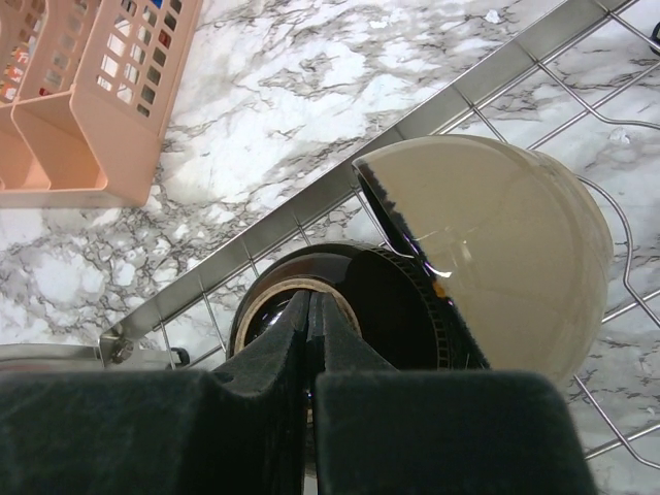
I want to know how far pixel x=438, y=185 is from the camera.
About 5.4 in.
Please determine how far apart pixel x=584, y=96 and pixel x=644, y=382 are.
About 6.3 in apart.
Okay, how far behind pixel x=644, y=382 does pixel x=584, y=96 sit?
Just about 1.9 in.
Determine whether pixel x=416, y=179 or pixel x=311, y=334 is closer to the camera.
It looks like pixel x=311, y=334 is nearer.
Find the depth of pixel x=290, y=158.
The depth is 12.5 in.
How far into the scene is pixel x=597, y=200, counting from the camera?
Close to 8.7 in.
